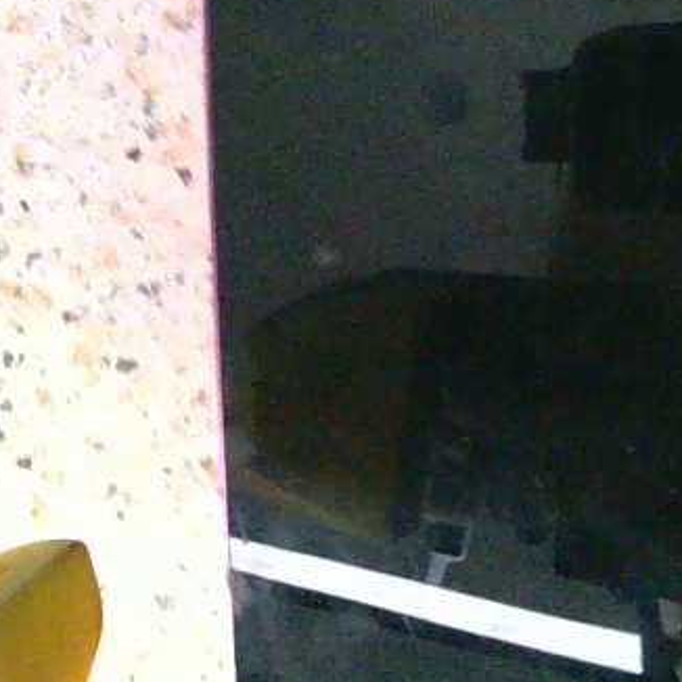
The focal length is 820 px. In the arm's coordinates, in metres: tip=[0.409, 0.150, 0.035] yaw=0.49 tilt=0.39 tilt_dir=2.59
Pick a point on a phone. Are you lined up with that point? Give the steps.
Phone: pixel (503, 187)
Spot straight below the gripper: (465, 507)
Error right in the image ~ 0.006 m
Error up in the image ~ 0.045 m
Image right, in the arm's axes = (cos(yaw), sin(yaw)) = (cos(0.49), sin(0.49)) = (0.882, 0.471)
Image up, in the arm's axes = (-sin(yaw), cos(yaw)) = (-0.471, 0.882)
Move = error right * image right + error up * image up = 0.006 * (0.882, 0.471) + 0.045 * (-0.471, 0.882) = (-0.016, 0.043) m
New position = tip + move = (0.409, 0.150) + (-0.016, 0.043) = (0.393, 0.193) m
Length of the move = sqrt((-0.016)**2 + 0.043**2) = 0.046 m
Lined up (within 0.02 m)? 0.046 >= 0.02, so no
